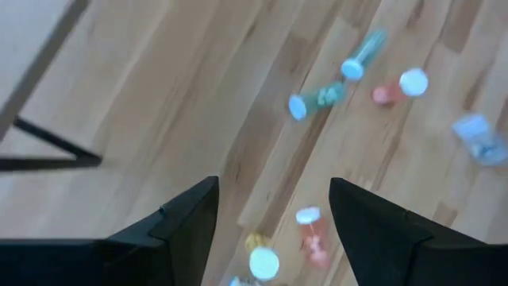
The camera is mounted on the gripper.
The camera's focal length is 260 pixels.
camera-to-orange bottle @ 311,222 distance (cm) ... 30
